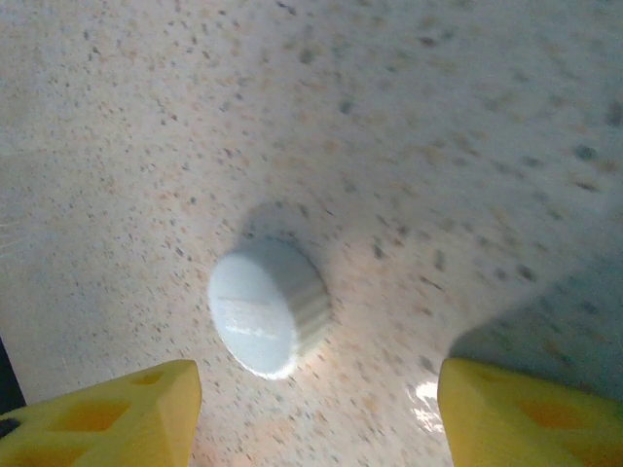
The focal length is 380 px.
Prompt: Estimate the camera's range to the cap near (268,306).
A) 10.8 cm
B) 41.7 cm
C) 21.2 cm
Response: A

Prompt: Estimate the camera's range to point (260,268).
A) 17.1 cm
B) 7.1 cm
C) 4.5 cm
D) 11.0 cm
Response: D

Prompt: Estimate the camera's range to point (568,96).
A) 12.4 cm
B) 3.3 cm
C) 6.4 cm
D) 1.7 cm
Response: C

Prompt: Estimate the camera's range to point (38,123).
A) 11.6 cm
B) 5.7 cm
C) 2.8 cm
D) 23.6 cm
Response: D

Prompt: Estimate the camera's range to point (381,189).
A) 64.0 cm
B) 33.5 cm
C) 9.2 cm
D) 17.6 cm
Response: C

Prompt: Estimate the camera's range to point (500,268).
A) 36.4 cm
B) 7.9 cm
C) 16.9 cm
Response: B

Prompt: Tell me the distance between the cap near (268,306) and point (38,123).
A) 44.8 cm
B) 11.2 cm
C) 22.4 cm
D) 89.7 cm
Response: C

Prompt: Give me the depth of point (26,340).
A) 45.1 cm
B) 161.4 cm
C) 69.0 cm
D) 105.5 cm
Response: A

